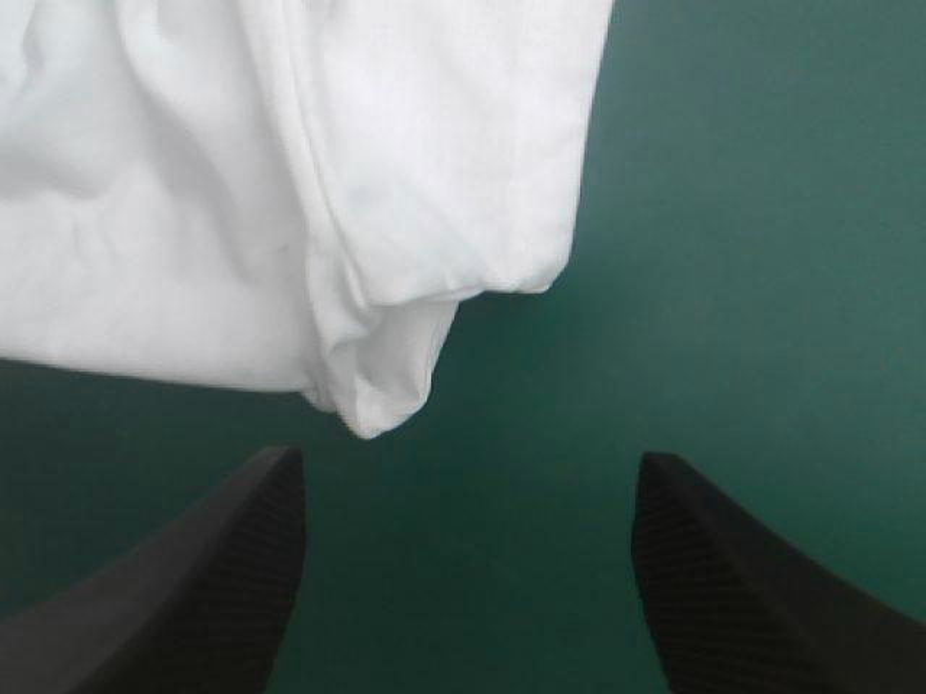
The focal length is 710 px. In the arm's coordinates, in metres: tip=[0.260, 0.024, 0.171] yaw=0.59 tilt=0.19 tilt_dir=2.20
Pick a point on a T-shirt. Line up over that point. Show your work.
T-shirt: at (258, 194)
Where the gripper would land: (467, 363)
Gap right in the picture ≈ -0.061 m
Gap up in the picture ≈ 0.049 m
Picture right, in the arm's axes = (cos(yaw), sin(yaw)) = (cos(0.59), sin(0.59)) = (0.831, 0.556)
Picture up, in the arm's axes = (-sin(yaw), cos(yaw)) = (-0.556, 0.831)
Move = gap right * picture right + gap up * picture up = -0.061 * (0.831, 0.556) + 0.049 * (-0.556, 0.831) = (-0.078, 0.007) m
Goal = tip + move = (0.260, 0.024) + (-0.078, 0.007) = (0.182, 0.031) m
Distance to move = sqrt((-0.078)^2 + 0.007^2) = 0.078 m
Lined up to begin with (within 0.02 m)? 0.078 >= 0.02, so no
